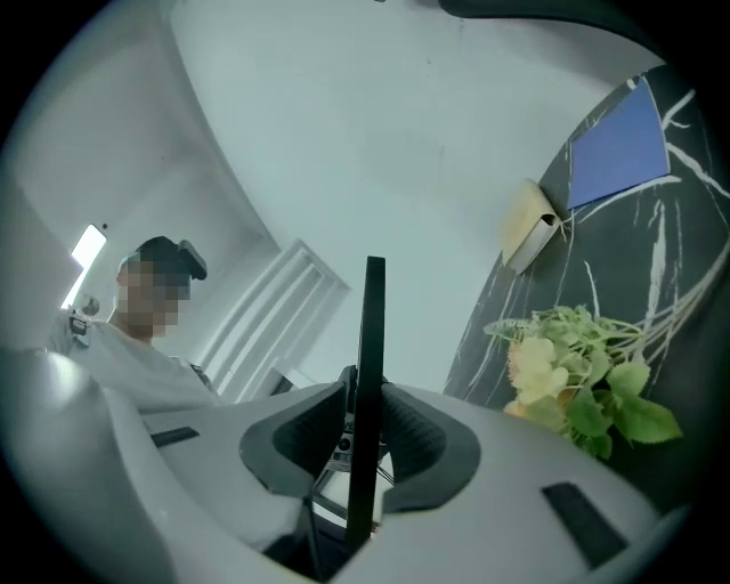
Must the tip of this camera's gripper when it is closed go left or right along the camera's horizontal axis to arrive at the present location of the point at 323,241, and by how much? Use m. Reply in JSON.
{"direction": "left", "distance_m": 0.314}

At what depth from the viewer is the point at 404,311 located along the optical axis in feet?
4.909

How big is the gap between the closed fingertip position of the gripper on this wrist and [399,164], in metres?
0.703

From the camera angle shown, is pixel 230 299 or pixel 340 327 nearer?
pixel 340 327

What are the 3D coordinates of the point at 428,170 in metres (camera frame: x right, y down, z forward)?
(0.219, -0.440, 0.507)

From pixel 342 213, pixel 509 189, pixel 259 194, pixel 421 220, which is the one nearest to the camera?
pixel 509 189

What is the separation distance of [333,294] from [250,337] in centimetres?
86.3

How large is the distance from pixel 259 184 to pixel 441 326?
1.800 m

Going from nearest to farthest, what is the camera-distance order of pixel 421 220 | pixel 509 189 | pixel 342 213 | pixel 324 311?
pixel 509 189 → pixel 421 220 → pixel 342 213 → pixel 324 311

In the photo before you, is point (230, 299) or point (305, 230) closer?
point (305, 230)

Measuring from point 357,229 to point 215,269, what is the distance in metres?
2.083

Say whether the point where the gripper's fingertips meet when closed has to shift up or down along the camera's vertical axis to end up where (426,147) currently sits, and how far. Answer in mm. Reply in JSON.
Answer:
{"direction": "up", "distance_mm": 538}

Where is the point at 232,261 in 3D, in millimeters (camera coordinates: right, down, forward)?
(-1762, -454, 1929)

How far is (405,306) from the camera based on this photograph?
140.5 cm

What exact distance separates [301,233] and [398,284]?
88.2 cm

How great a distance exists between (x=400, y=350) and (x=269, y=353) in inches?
47.38

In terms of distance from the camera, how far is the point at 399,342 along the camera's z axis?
1399 mm

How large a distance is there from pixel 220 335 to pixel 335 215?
1181 millimetres

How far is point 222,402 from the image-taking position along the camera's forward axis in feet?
3.830

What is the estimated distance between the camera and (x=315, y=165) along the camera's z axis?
0.712m

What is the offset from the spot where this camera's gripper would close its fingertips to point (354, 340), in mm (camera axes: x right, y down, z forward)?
(-93, 335, 1372)

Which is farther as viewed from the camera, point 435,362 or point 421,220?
point 435,362

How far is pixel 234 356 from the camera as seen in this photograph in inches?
46.73

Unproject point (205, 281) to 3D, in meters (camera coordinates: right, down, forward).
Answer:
(-2.049, -0.193, 1.747)

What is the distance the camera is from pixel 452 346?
1310 millimetres

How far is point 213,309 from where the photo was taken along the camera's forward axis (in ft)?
5.529

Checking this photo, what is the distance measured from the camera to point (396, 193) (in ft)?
2.132
